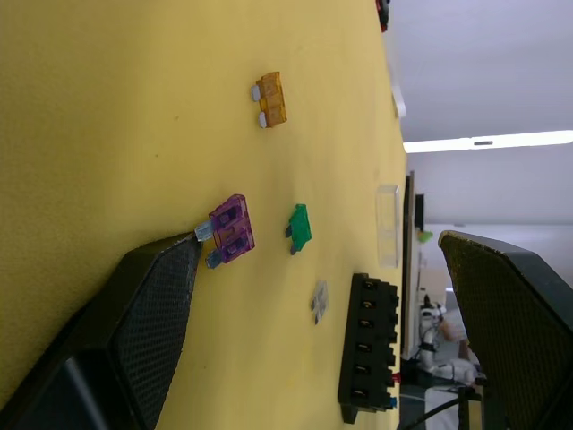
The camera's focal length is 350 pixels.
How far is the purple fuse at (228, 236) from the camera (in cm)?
9.9
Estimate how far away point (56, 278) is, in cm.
6.1
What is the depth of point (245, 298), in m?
0.12
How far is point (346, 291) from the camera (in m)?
0.25
